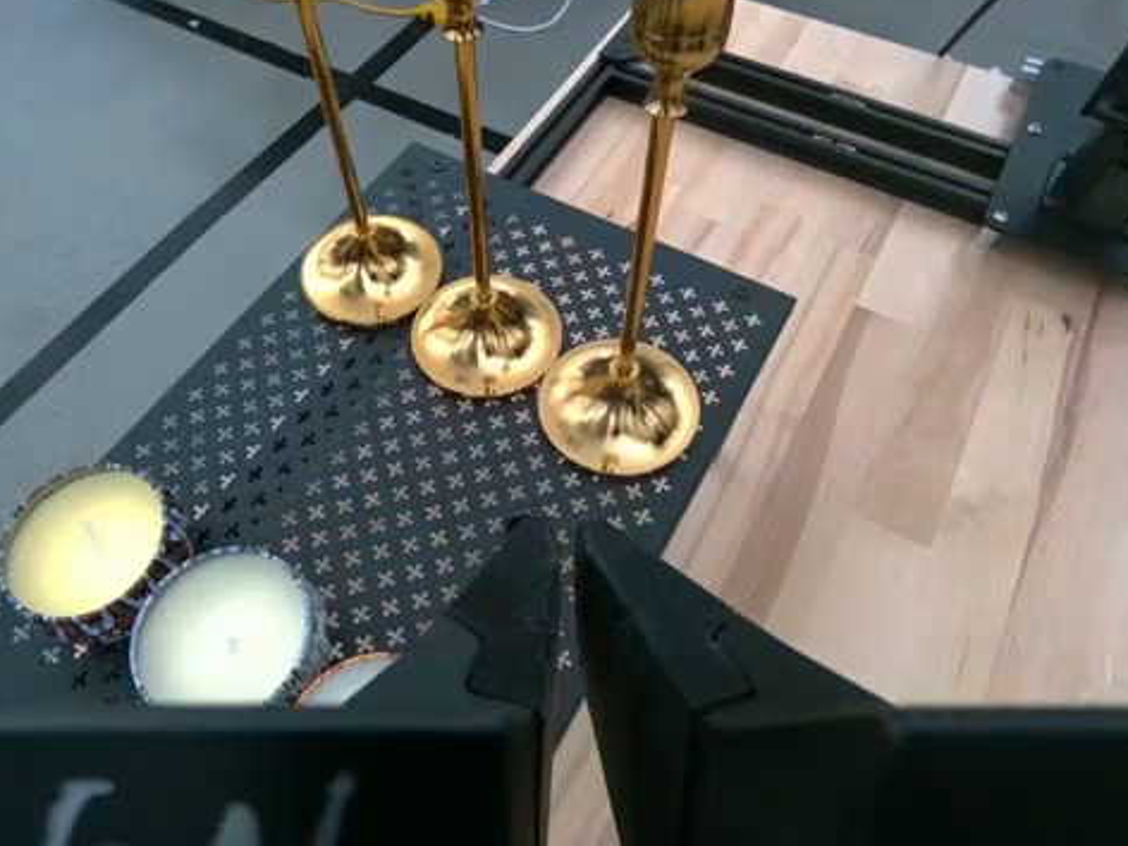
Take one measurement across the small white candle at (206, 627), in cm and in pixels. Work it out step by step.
Physical size ~ 6.2 cm
Edges: (137, 627), (321, 627)
Size in the image = 321 - 137 = 184 px
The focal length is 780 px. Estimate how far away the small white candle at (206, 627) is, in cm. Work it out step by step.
Depth = focal length * physical size / size in the image = 780 * 6.2 / 184 = 26.3 cm
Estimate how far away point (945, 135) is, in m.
0.589
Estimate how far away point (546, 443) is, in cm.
32.2
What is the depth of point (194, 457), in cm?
32.3
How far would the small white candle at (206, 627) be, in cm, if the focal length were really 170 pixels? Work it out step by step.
Depth = focal length * physical size / size in the image = 170 * 6.2 / 184 = 5.7 cm
